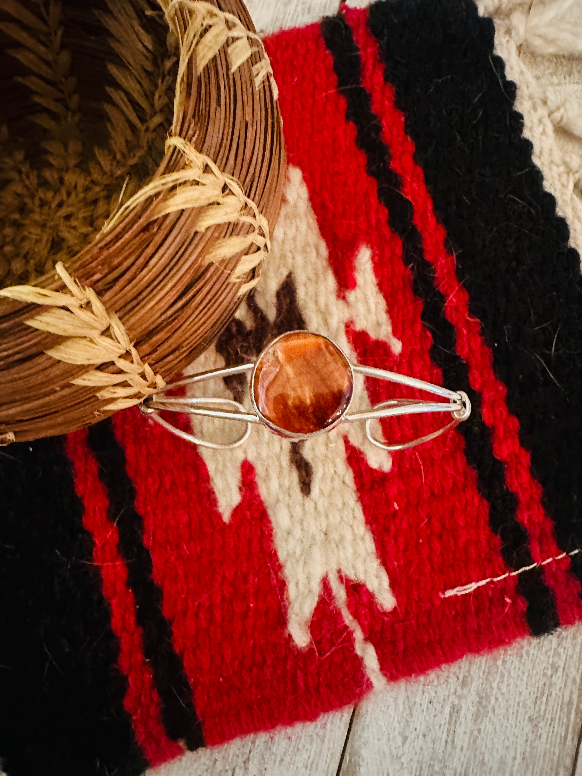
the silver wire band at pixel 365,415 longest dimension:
6 cm
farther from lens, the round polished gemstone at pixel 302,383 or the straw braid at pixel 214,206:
The round polished gemstone
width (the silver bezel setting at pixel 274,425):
2 cm
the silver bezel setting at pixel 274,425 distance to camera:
18 cm
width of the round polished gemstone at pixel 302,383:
2 cm
